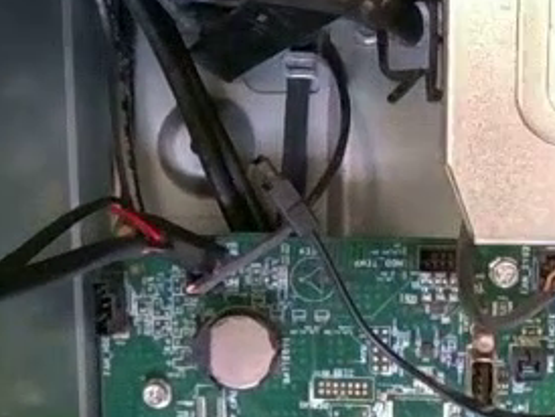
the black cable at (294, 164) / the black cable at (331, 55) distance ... 3.2 cm
